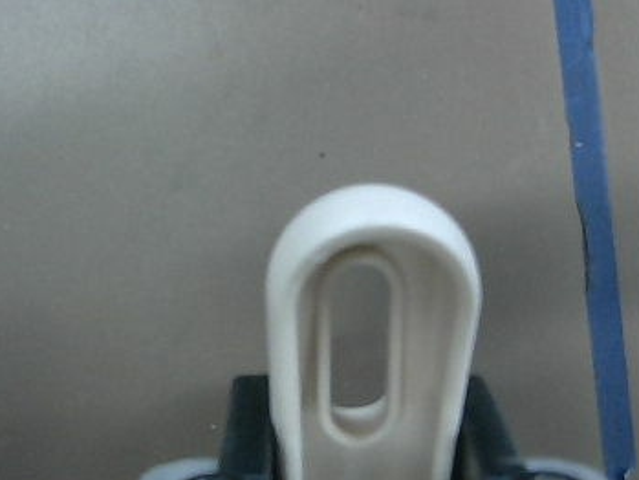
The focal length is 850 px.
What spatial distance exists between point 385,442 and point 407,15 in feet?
0.410

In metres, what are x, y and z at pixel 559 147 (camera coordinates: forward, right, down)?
(0.236, 0.066, -0.026)

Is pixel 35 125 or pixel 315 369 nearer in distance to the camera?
pixel 315 369

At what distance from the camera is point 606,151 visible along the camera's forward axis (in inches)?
9.33

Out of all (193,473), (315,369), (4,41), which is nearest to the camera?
(193,473)

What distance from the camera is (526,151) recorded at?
0.235 m

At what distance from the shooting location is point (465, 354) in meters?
0.134

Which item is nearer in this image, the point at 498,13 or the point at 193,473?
the point at 193,473

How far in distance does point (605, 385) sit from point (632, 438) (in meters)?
0.018

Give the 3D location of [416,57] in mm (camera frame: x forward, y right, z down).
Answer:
(232, 26, -50)

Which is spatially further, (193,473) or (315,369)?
(315,369)

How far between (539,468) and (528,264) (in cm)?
12.8

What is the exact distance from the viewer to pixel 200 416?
0.236 meters

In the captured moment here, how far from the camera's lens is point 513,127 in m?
0.235

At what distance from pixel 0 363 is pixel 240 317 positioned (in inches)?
2.64

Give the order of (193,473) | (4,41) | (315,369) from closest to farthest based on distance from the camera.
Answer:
(193,473) → (315,369) → (4,41)

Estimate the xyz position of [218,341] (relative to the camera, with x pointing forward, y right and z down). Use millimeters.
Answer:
(236, -28, 28)

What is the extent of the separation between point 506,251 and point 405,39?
0.065 m

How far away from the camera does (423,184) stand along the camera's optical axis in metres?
0.235

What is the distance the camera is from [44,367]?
23.2 cm

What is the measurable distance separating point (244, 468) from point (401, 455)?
4.1 cm

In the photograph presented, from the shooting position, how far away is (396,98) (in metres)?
0.232

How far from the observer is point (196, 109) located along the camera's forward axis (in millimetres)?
229
